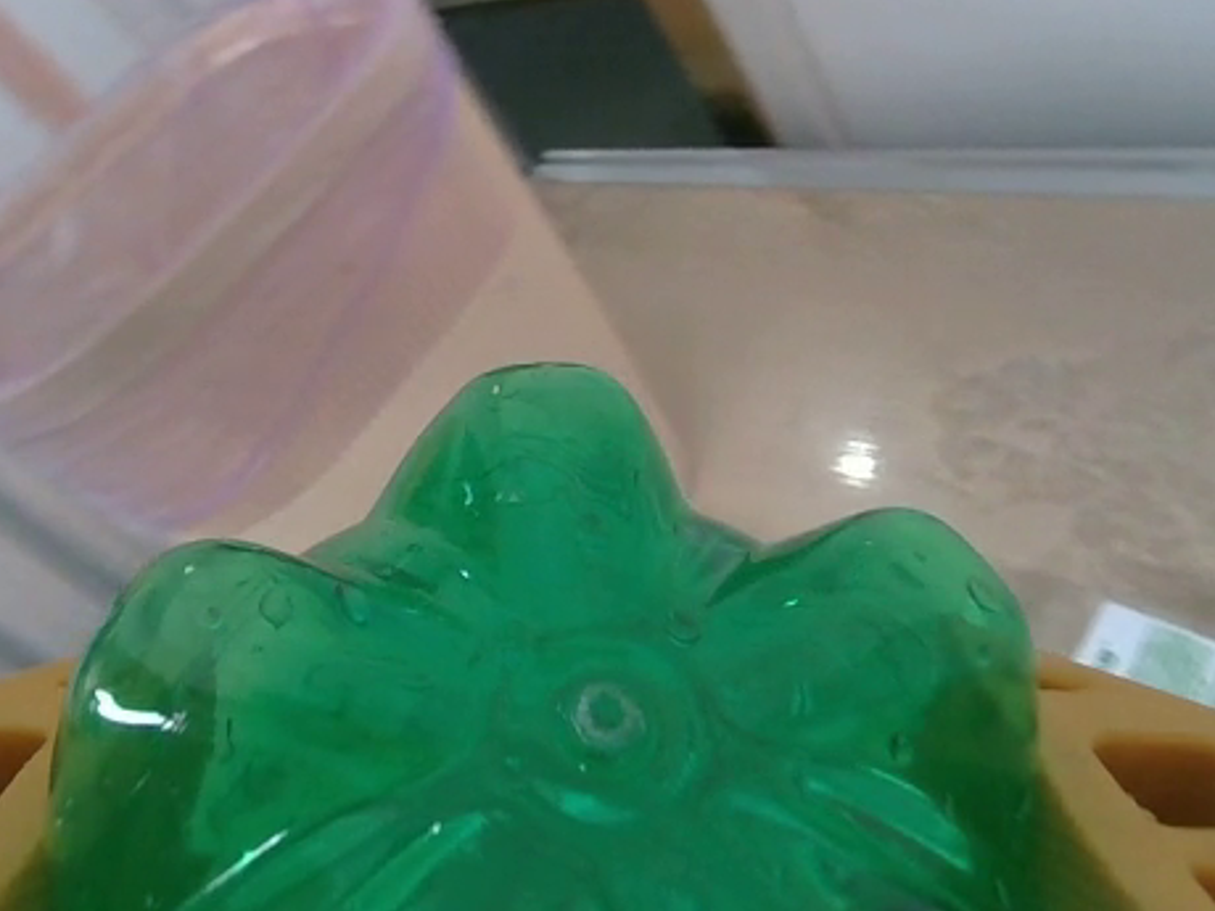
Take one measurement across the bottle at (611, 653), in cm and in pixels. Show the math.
Physical size ≈ 5.6 cm
Endpoints: (88, 653), (1031, 653)
Size in pixels = 1031 − 88 = 943 px
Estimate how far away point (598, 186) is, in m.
0.84
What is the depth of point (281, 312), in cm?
36.4
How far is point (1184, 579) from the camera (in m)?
0.40
